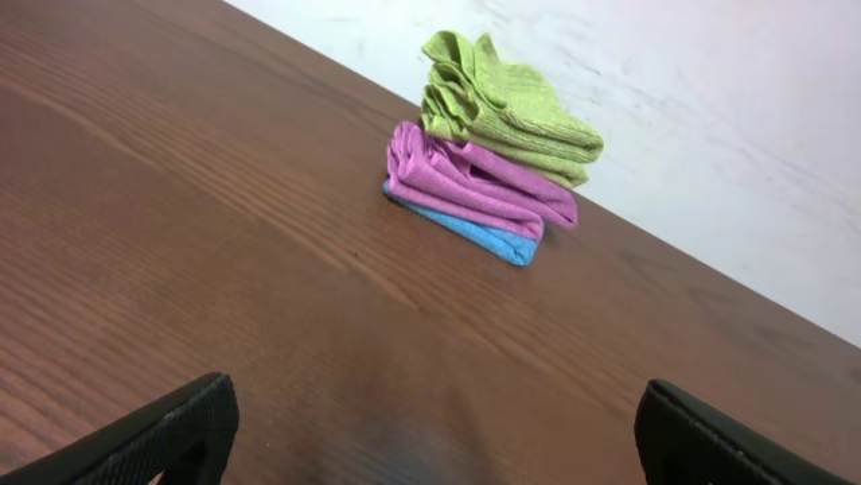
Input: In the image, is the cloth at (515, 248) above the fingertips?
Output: Yes.
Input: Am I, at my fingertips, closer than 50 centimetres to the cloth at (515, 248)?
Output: Yes.
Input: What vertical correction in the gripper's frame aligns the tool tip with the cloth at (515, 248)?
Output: 11.4 centimetres down.
